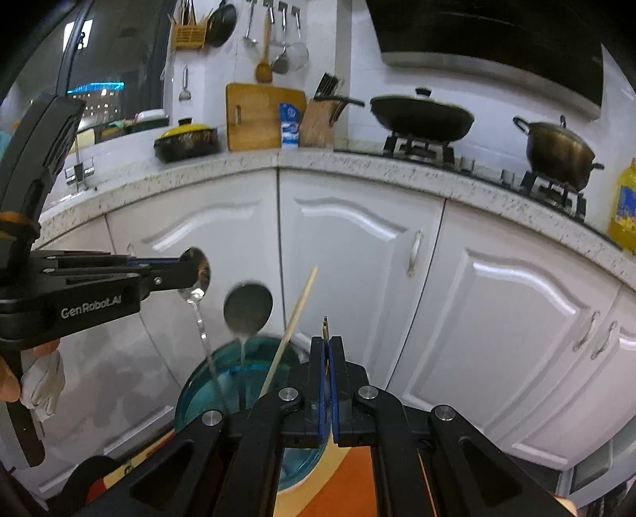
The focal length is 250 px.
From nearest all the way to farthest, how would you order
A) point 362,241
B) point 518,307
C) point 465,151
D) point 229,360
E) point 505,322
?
point 229,360 → point 518,307 → point 505,322 → point 362,241 → point 465,151

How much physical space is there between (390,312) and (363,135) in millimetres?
843

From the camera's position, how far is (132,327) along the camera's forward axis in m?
0.44

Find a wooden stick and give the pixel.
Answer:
[294, 322]

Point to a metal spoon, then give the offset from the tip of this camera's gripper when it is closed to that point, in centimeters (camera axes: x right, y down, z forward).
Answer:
[203,272], offset (-8.8, -4.4, 3.9)

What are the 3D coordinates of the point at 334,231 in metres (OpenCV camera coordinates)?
(0.037, -0.127, 0.604)

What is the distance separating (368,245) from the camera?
0.56m

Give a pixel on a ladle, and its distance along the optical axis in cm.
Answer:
(249, 308), 17.1 cm

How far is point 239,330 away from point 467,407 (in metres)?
0.70

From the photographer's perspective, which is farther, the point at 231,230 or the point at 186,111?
the point at 186,111

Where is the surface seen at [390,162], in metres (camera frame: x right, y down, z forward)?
(0.137, -0.233, 0.422)

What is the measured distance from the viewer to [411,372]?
0.64m

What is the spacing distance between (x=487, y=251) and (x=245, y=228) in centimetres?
58.1

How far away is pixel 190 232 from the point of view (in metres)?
0.50

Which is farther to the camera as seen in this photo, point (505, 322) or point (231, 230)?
point (231, 230)

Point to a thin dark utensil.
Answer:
(326, 324)

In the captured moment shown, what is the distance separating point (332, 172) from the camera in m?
0.53

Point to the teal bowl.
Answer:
[199, 398]

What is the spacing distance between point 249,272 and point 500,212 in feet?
2.14

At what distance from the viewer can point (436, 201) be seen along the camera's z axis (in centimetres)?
41.3

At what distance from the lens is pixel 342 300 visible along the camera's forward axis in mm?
694

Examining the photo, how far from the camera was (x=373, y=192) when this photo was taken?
491 mm
